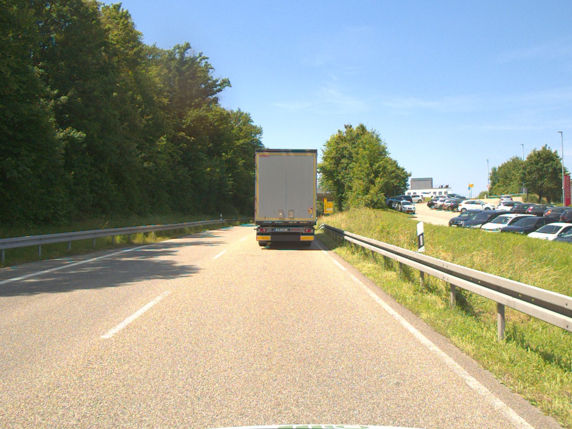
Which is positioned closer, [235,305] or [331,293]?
[235,305]

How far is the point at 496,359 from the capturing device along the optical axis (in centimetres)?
599

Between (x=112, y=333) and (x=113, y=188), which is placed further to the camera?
(x=113, y=188)

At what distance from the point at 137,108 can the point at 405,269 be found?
3566cm

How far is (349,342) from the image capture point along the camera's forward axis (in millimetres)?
6850

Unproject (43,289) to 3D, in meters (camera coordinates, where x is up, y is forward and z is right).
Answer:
(-1.42, 11.67, -4.88)

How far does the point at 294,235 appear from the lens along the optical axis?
23959mm

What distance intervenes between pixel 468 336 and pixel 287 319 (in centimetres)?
257

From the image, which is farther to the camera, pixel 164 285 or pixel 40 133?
pixel 40 133

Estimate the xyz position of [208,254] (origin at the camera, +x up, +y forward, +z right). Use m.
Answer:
(-1.36, 20.87, -2.80)

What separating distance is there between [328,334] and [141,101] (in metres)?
42.3

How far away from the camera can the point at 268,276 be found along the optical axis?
1397 cm

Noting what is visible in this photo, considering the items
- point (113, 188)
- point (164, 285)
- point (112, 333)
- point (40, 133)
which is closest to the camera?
point (112, 333)

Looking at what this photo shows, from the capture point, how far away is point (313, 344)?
6807 mm

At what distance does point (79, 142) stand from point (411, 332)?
28.4 meters

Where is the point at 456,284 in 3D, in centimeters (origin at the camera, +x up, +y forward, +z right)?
(-103, 893, 264)

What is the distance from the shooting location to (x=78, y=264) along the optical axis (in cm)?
1726

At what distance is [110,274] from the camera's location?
14.3 meters

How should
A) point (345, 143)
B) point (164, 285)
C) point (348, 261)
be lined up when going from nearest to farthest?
1. point (164, 285)
2. point (348, 261)
3. point (345, 143)

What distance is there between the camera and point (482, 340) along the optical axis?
7.01 m

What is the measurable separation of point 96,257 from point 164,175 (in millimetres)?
34708

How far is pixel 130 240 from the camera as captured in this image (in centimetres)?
2816

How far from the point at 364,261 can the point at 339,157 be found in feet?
198
